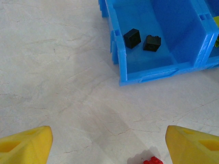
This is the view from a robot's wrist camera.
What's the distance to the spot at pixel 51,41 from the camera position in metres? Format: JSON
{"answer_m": 0.334}
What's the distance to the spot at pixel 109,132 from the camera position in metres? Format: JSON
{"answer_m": 0.274}
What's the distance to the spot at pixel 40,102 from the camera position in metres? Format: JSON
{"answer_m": 0.292}
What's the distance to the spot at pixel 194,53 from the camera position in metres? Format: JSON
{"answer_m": 0.241}
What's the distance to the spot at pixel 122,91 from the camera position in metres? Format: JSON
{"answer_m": 0.298}
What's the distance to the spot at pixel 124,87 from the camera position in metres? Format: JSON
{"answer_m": 0.300}
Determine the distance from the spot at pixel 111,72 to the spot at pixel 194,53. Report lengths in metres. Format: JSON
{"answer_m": 0.166}
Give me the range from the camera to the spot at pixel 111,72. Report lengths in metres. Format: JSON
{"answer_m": 0.311}
